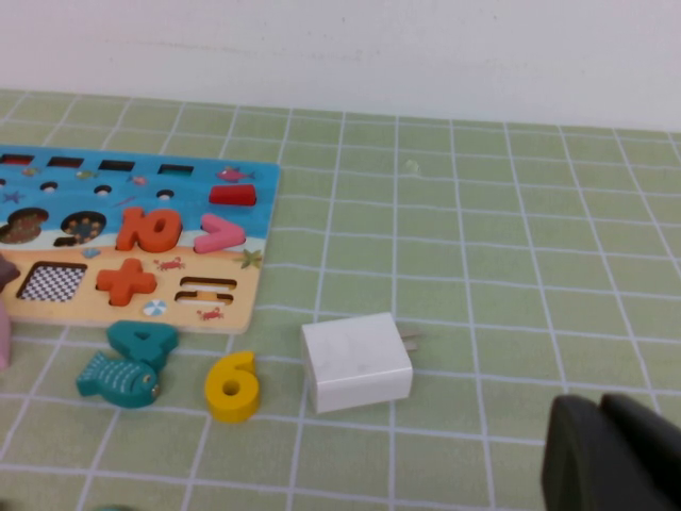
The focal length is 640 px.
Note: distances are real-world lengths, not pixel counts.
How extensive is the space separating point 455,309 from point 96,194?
273 millimetres

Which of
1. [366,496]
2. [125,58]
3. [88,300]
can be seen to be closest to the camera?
[366,496]

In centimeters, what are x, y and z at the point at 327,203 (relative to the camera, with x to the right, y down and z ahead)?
(-0.4, -4.6, 49.7)

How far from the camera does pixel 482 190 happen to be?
0.521 meters

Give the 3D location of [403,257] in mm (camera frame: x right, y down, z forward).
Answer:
(51, -4, 454)

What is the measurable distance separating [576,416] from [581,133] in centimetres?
54.8

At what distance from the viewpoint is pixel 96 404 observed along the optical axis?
0.349m

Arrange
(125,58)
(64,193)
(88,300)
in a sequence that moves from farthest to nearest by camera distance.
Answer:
(125,58) → (64,193) → (88,300)

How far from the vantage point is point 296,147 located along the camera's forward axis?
554mm

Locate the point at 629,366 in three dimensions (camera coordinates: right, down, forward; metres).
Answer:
(0.179, 0.063, 0.391)

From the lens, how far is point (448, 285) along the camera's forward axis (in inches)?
17.10

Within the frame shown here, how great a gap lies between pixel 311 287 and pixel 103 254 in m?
0.138

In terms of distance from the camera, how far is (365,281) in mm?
433

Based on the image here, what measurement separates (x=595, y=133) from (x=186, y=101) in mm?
379

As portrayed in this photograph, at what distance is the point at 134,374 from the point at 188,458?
0.177 ft

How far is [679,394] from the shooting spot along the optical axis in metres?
0.377

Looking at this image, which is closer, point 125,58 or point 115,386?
point 115,386

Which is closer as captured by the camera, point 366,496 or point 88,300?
point 366,496

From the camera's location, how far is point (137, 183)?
490 millimetres

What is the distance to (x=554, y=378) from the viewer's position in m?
0.380

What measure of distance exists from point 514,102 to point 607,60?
8.3 cm

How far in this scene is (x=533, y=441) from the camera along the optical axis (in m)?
0.348

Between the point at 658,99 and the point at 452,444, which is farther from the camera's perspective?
the point at 658,99
